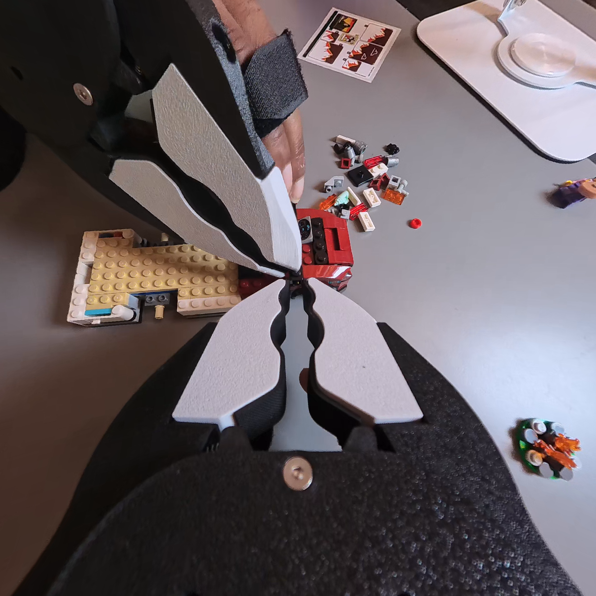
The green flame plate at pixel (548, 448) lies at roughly 144mm from the camera.
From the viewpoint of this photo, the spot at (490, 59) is 260mm away.
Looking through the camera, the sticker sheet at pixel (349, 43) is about 271mm away.
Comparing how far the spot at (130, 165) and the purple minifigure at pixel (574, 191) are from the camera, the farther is the purple minifigure at pixel (574, 191).
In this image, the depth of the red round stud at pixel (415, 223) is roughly 203mm.
